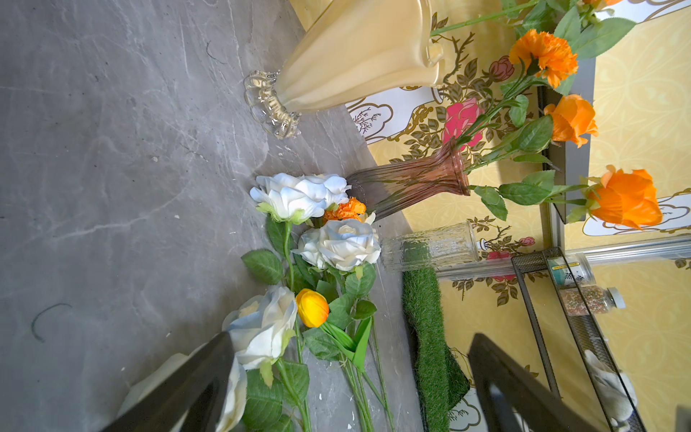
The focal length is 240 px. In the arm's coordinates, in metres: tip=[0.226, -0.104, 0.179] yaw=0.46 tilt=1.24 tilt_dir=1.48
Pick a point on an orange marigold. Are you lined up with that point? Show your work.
Orange marigold: at (349, 210)
Spot straight below the gripper: (151, 343)
Gap right in the image ≈ 0.193 m
Gap up in the image ≈ 0.170 m
Image right, in the arm's axes = (cos(yaw), sin(yaw)) = (cos(0.46), sin(0.46)) = (0.896, 0.444)
Image up, in the arm's axes = (-sin(yaw), cos(yaw)) = (-0.444, 0.896)
Move = gap right · image right + gap up · image up = 0.193 · (0.896, 0.444) + 0.170 · (-0.444, 0.896) = (0.097, 0.238) m
Goal = tip + move = (0.226, -0.104) + (0.097, 0.238) = (0.323, 0.134) m
Distance to move = √(0.097² + 0.238²) = 0.257 m
Lined up (within 0.02 m)? 0.257 ≥ 0.02, so no
